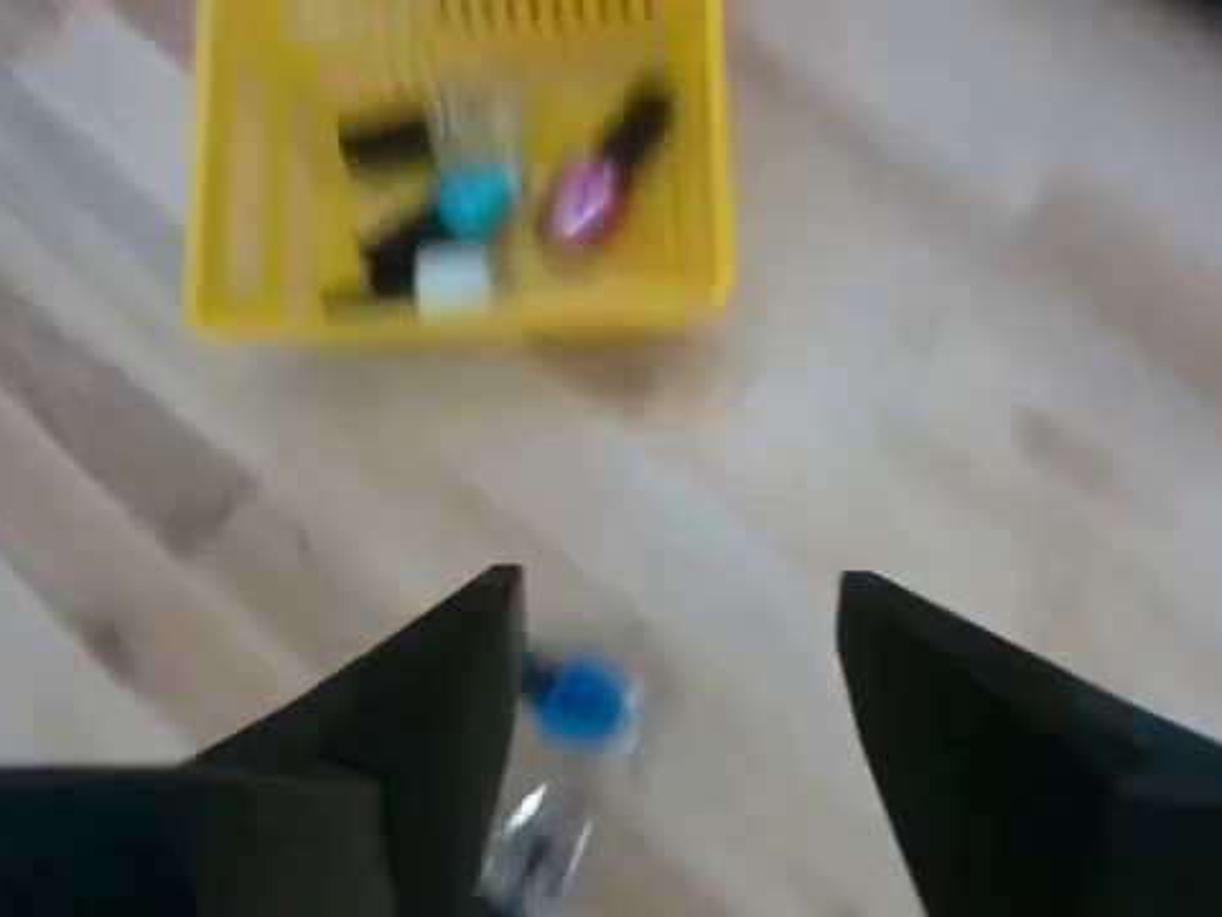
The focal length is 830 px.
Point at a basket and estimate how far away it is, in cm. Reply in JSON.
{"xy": [306, 62], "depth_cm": 27.3}
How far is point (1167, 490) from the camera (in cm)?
25.1
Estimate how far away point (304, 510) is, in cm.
28.0
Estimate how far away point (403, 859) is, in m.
0.063
